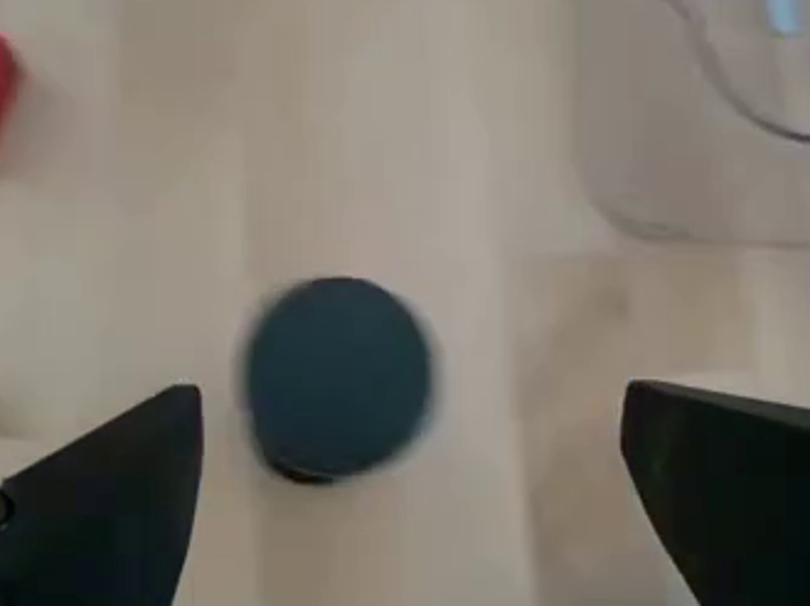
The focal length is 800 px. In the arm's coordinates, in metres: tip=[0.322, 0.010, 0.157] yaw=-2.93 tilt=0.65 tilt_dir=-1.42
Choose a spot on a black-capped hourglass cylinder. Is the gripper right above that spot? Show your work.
Black-capped hourglass cylinder: at (338, 378)
Going straight down, the gripper lands at: (380, 463)
Error right in the image ≈ -0.009 m
Error up in the image ≈ 0.019 m
Image right, in the arm's axes = (cos(yaw), sin(yaw)) = (cos(-2.93), sin(-2.93)) = (-0.978, -0.210)
Image up, in the arm's axes = (-sin(yaw), cos(yaw)) = (0.210, -0.978)
Move = error right · image right + error up · image up = -0.009 · (-0.978, -0.210) + 0.019 · (0.210, -0.978) = (0.013, -0.017) m
Target = tip + move = (0.322, 0.010) + (0.013, -0.017) = (0.335, -0.007) m
Length of the move = √(0.013² + (-0.017)²) = 0.021 m
Lined up (within 0.02 m)? 0.021 ≥ 0.02, so no
